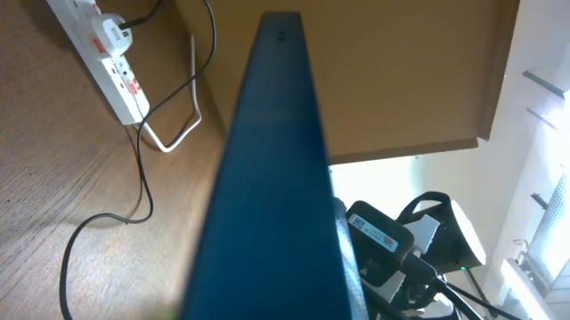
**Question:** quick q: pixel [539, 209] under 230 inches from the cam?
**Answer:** yes

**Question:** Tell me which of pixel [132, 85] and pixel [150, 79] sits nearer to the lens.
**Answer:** Pixel [132, 85].

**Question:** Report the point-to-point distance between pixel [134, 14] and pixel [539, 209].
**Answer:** roughly 135.2 inches

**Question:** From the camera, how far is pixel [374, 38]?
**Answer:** Estimated at 28.5 inches.

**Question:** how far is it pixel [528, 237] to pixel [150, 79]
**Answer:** Around 142.4 inches, point to point.

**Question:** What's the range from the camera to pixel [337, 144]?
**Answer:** 36.9 inches, roughly.

